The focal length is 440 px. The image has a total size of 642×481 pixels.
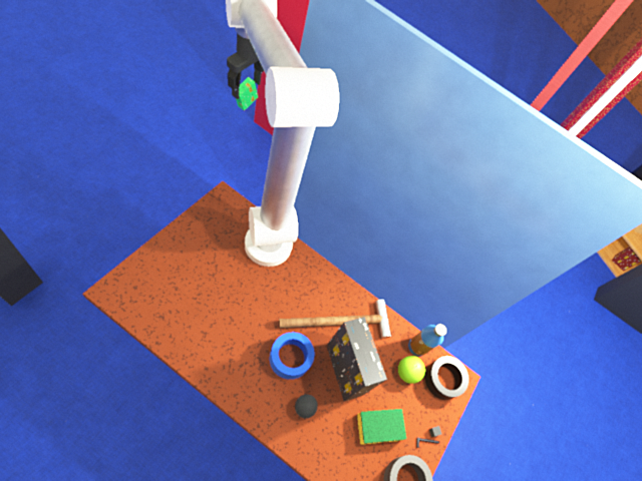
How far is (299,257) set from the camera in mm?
1342

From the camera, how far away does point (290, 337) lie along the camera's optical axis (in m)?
1.166

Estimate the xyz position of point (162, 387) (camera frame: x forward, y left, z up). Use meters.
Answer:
(1.753, 0.612, -0.568)

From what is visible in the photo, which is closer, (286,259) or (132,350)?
(286,259)

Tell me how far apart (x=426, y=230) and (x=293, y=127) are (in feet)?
2.581

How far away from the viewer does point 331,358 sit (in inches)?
47.15

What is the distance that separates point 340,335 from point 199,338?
37.0 cm

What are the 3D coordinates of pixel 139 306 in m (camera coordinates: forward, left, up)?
(1.177, 0.466, -0.170)

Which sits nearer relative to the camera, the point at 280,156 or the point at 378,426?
the point at 280,156

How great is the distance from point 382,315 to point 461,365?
10.30 inches

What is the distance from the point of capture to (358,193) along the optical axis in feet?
5.194

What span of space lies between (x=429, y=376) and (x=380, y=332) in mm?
180

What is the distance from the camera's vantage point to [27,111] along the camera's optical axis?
2239mm

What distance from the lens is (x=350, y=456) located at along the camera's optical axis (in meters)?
1.098

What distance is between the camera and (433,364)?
3.971 ft

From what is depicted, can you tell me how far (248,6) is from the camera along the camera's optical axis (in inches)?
42.15
